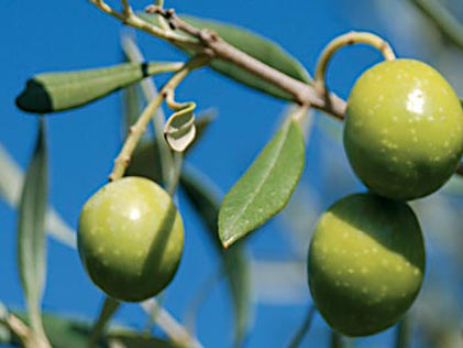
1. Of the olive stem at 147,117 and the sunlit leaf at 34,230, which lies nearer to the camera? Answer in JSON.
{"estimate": "olive stem"}
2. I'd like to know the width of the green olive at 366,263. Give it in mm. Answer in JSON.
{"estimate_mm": 18}
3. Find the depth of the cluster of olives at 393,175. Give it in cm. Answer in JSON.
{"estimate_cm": 26.0}
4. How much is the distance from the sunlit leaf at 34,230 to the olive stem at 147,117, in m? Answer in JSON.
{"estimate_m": 0.063}
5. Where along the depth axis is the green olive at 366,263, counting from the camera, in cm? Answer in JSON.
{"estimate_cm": 26.6}
